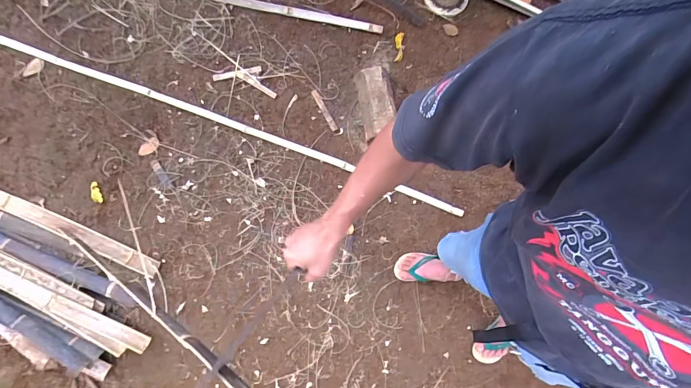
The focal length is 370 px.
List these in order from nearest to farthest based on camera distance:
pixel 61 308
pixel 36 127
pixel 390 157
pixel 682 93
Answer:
pixel 682 93 < pixel 390 157 < pixel 61 308 < pixel 36 127

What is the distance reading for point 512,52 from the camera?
0.258 meters

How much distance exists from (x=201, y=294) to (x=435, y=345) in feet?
2.946

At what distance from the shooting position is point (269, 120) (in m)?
1.558

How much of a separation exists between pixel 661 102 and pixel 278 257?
1.341 metres

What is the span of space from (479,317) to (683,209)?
132.1 cm

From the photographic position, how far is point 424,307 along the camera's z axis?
1395 mm

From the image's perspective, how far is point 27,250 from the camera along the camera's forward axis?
1.413 m

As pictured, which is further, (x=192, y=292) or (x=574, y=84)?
(x=192, y=292)

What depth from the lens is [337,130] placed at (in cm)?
153.2

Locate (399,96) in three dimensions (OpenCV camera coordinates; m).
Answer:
(0.226, -0.407, 1.545)

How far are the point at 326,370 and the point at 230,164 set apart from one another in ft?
2.874

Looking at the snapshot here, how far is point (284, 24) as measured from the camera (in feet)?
5.306

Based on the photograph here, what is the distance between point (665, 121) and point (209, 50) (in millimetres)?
1693

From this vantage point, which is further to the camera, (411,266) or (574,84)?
(411,266)

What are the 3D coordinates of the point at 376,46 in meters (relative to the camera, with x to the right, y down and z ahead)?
(0.131, -0.620, 1.563)

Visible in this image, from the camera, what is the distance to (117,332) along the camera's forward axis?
1339mm

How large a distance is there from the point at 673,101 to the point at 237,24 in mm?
1718

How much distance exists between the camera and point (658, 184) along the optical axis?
0.682 ft

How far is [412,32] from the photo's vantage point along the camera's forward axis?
1.540 m

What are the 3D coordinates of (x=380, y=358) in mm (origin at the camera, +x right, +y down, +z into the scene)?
(130, 612, 1375)

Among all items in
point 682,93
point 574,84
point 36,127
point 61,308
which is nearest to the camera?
point 682,93

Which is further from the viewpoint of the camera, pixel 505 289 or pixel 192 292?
pixel 192 292
